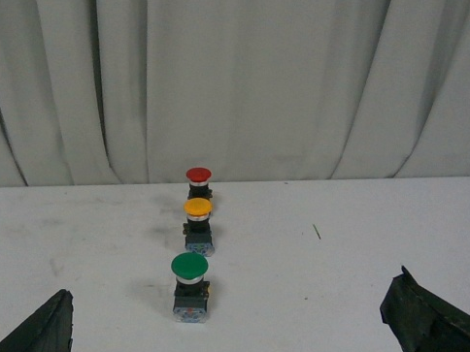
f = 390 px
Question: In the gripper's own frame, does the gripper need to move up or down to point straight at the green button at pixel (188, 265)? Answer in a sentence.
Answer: Move the gripper down.

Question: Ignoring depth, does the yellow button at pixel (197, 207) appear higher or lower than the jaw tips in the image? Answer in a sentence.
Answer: The yellow button at pixel (197, 207) is higher in the image.

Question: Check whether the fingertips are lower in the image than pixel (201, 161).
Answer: Yes.

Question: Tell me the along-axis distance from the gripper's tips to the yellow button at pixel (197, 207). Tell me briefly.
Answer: Roughly 0.348 m ahead of the tips.

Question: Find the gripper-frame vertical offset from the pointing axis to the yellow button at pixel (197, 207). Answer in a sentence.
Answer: You'd move 0.179 m down.

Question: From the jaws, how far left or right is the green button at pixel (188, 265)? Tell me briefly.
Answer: 0.004 m to the left, more or less.

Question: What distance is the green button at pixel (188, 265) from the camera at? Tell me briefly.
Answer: Approximately 0.396 m.

